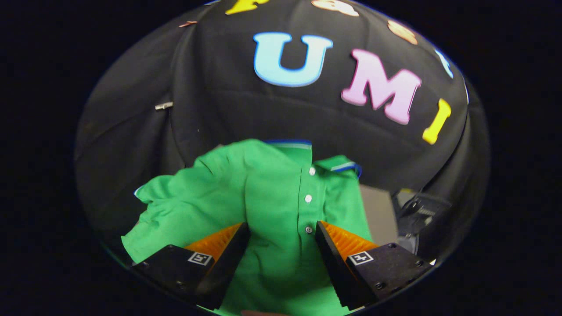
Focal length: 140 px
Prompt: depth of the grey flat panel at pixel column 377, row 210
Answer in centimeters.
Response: 20.0 centimeters

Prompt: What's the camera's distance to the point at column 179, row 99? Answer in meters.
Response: 0.557 meters

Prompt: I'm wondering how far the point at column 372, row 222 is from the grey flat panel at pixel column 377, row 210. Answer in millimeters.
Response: 33 millimeters

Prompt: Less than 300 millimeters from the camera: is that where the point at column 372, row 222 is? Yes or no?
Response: Yes

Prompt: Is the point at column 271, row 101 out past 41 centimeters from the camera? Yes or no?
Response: Yes

